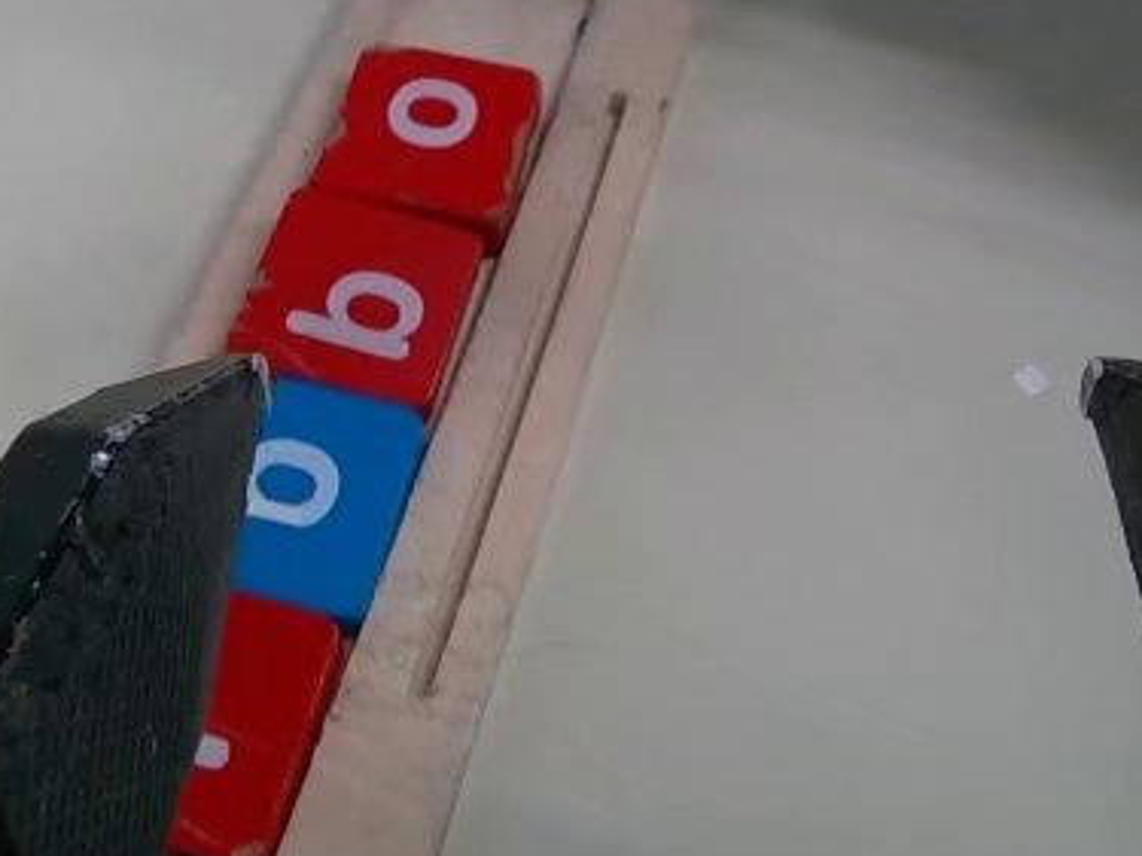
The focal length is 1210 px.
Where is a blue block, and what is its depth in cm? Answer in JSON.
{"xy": [336, 467], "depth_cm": 15.9}
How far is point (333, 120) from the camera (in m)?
0.188
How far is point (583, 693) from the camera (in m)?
0.152
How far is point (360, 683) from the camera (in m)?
0.148
